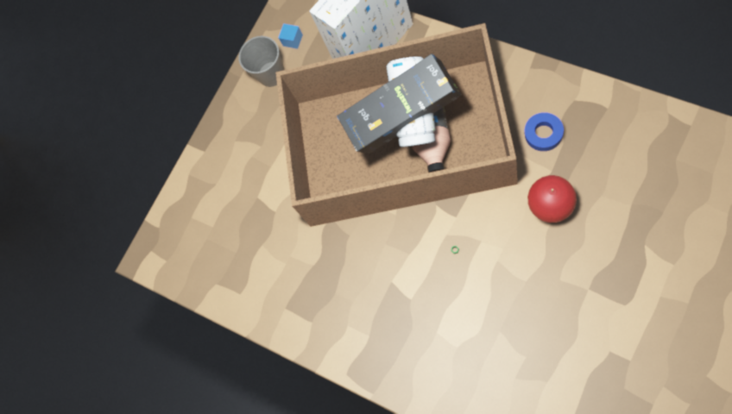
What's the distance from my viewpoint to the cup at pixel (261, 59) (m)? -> 1.55
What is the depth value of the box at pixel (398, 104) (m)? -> 1.29
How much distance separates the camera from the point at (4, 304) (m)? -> 2.59
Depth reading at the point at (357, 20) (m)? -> 1.37
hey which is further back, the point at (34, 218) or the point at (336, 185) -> point at (34, 218)
